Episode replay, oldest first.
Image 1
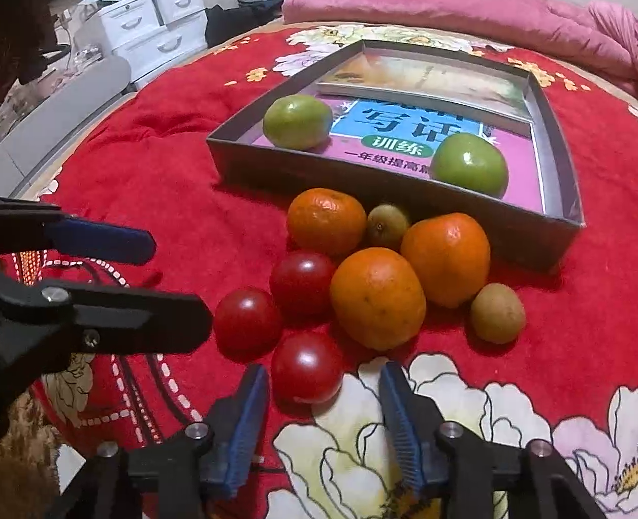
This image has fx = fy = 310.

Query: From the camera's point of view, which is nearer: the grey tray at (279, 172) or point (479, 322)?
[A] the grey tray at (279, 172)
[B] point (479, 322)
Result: [B] point (479, 322)
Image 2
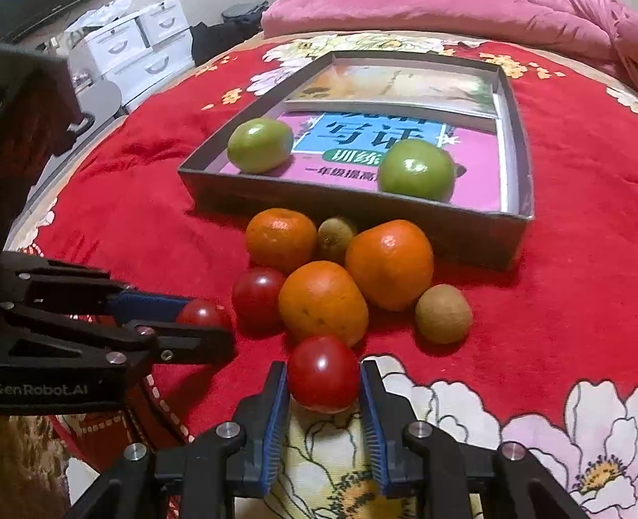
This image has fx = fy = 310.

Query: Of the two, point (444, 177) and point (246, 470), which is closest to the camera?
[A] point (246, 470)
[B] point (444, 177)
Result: [A] point (246, 470)
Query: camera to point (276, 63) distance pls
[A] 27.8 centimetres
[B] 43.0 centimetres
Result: [B] 43.0 centimetres
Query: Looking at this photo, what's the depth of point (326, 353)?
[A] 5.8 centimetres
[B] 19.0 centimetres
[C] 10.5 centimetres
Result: [C] 10.5 centimetres
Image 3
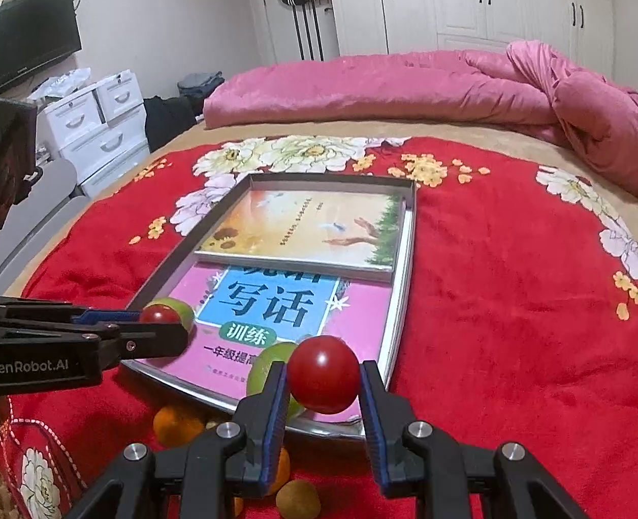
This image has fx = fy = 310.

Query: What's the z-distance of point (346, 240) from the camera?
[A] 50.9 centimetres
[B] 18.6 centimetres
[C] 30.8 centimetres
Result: [C] 30.8 centimetres
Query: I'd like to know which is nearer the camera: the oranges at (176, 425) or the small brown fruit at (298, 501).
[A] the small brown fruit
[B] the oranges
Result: [A] the small brown fruit
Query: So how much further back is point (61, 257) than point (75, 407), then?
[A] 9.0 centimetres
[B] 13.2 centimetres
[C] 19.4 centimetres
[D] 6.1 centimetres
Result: [C] 19.4 centimetres
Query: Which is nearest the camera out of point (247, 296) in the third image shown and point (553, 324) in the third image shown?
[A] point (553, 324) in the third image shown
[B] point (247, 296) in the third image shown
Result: [A] point (553, 324) in the third image shown
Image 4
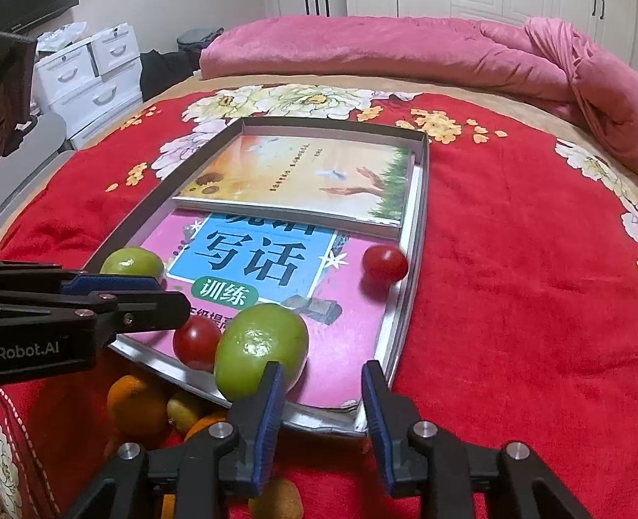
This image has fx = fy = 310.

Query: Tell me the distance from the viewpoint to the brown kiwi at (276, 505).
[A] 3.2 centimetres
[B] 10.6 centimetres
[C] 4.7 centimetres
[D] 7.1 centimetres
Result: [B] 10.6 centimetres
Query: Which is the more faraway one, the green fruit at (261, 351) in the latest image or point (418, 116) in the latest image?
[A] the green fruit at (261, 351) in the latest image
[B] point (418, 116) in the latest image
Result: [B] point (418, 116) in the latest image
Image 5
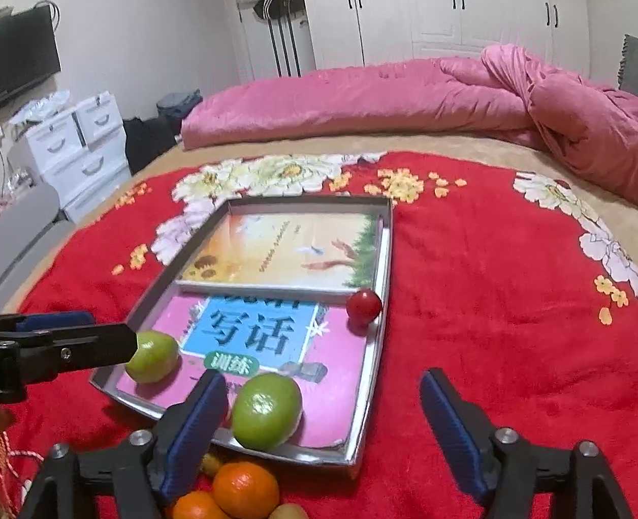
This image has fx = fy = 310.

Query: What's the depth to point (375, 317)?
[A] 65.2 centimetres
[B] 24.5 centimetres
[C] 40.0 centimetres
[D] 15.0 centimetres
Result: [B] 24.5 centimetres
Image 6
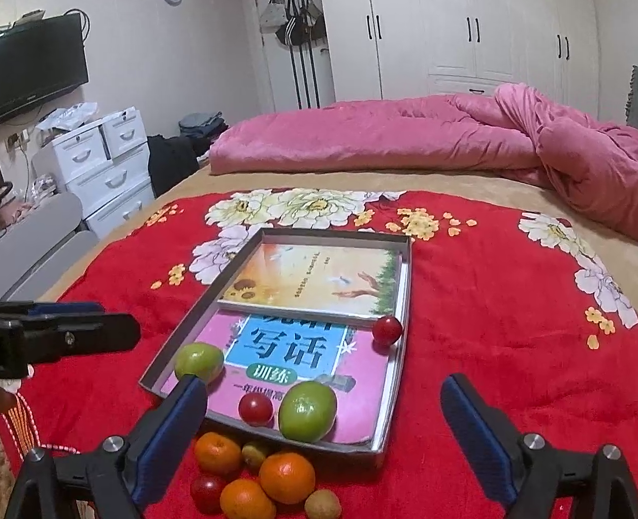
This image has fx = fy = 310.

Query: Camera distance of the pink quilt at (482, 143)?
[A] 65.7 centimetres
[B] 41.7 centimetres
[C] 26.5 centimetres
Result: [A] 65.7 centimetres
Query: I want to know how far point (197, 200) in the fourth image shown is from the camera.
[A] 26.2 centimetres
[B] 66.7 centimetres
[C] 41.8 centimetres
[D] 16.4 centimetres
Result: [A] 26.2 centimetres
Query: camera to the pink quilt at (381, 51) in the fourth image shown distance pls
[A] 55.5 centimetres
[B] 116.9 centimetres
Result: [A] 55.5 centimetres
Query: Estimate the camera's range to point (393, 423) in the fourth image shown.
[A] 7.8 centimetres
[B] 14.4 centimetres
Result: [A] 7.8 centimetres
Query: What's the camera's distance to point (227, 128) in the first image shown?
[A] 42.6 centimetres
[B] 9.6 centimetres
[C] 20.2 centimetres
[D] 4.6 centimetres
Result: [C] 20.2 centimetres
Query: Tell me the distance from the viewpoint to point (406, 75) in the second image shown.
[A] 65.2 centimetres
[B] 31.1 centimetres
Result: [B] 31.1 centimetres
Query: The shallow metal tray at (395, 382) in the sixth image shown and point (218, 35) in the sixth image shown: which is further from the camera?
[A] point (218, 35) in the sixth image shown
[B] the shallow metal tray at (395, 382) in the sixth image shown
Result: [A] point (218, 35) in the sixth image shown
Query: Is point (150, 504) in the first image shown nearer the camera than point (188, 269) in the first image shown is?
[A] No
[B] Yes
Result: [B] Yes
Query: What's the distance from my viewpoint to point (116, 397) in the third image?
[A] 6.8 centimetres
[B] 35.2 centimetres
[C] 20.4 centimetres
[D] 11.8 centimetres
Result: [C] 20.4 centimetres
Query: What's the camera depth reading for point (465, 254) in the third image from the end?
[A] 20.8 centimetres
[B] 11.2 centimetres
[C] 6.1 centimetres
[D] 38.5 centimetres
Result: [A] 20.8 centimetres
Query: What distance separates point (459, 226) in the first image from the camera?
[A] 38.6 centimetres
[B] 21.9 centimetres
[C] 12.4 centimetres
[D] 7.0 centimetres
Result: [C] 12.4 centimetres
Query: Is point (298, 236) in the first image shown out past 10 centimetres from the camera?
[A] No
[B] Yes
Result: [B] Yes
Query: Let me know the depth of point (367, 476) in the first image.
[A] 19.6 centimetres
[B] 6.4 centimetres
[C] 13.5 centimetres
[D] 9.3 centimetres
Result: [D] 9.3 centimetres
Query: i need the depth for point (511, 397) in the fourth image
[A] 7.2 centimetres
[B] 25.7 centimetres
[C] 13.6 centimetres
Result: [C] 13.6 centimetres
